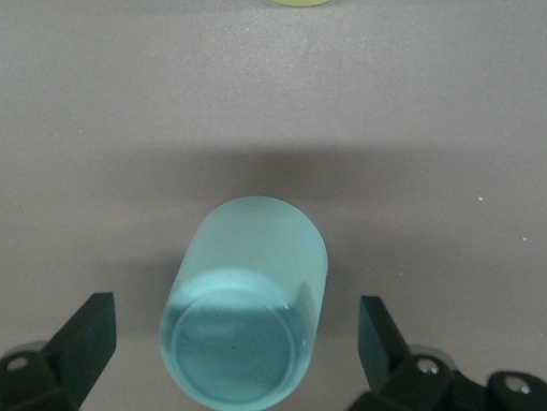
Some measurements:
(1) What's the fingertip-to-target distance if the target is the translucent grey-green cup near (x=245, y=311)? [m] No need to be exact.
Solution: I estimate 0.02 metres.
